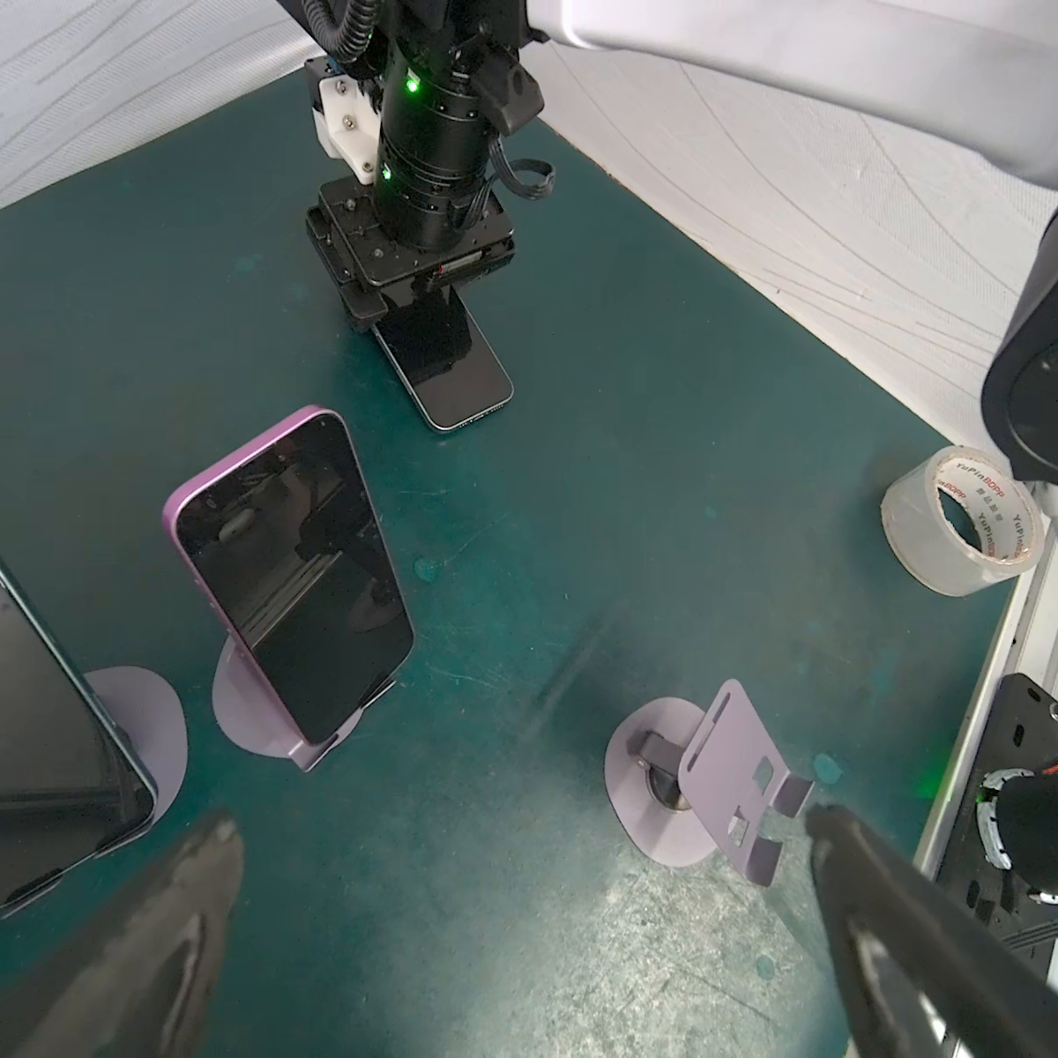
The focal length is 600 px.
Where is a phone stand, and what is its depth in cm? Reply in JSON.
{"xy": [696, 769], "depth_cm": 27.1}
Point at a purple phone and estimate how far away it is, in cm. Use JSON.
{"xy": [272, 523], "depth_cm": 21.8}
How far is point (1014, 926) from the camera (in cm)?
35.3
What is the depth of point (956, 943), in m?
0.067
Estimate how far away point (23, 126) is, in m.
0.403
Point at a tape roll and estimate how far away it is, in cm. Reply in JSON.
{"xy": [954, 563], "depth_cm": 41.8}
